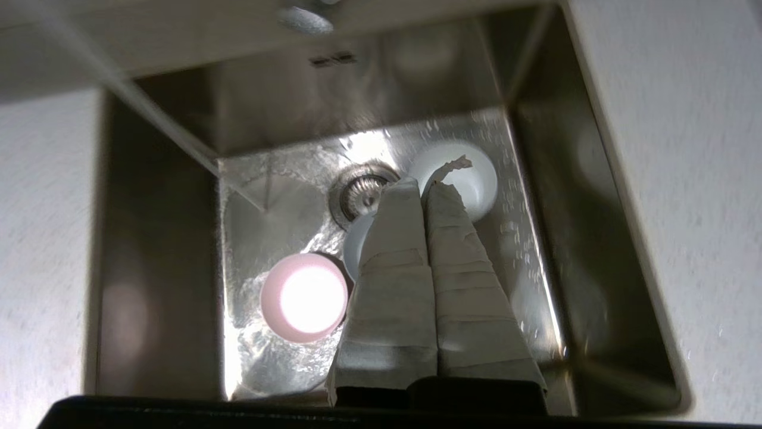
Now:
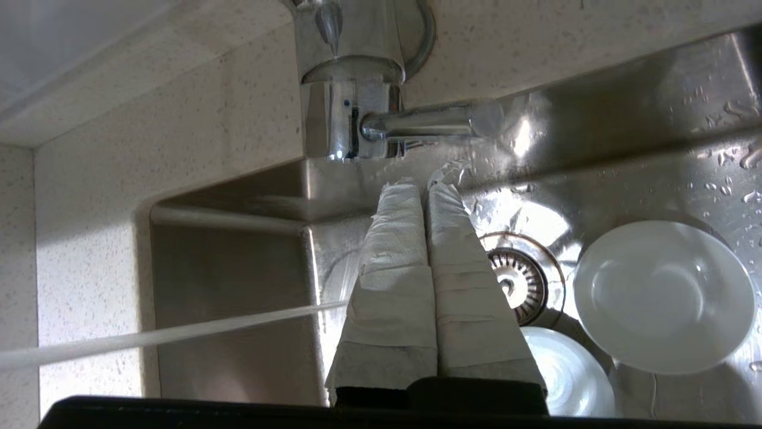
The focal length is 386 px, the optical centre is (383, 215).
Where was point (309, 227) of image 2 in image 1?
[220, 161]
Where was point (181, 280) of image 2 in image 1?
[130, 152]
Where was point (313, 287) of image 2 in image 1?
[222, 211]
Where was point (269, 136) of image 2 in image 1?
[235, 41]
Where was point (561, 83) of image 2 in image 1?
[399, 27]
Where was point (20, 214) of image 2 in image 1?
out of view
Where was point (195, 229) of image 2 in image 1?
[144, 122]
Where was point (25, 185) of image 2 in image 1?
out of view
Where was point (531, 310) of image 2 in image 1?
hidden
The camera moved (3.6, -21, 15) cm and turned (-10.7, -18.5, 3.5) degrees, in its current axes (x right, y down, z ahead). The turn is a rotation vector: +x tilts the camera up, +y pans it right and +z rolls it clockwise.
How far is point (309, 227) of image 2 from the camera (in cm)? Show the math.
Same point in image 1: (220, 161)
Lens distortion: small
With the camera's turn undone = (220, 161) rotated by (10.7, 18.5, -3.5) degrees = (345, 98)
Shift in y = 98 - 227 = -129 px
Pixels from centre = 98 - 215 = -117 px
Depth = (focal length * move down - pixels from centre * move ahead) / shift = (386 * (-21) - (-117) * 15) / (-129) = (-8106 - (-1755)) / (-129) = -6351 / (-129) = 49.2 cm
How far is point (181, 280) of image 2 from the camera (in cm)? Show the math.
Same point in image 1: (130, 152)
Lens distortion: small
With the camera's turn undone = (130, 152) rotated by (10.7, 18.5, -3.5) degrees = (270, 100)
Shift in y = 100 - 280 = -180 px
Pixels from centre = 100 - 215 = -115 px
Depth = (focal length * move down - pixels from centre * move ahead) / shift = (386 * (-21) - (-115) * 15) / (-180) = (-8106 - (-1725)) / (-180) = -6381 / (-180) = 35.5 cm
